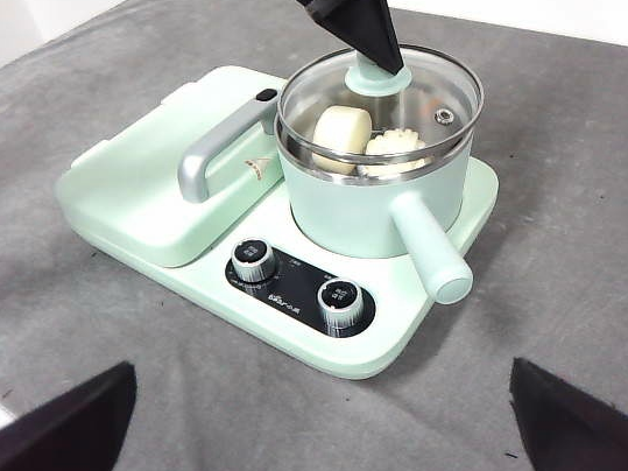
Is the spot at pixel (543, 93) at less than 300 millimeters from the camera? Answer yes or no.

No

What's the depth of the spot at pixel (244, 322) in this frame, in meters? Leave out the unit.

0.409

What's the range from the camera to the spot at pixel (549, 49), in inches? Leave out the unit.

28.3

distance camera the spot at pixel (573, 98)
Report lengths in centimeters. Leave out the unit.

63.6

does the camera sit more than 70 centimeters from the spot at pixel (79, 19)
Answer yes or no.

Yes

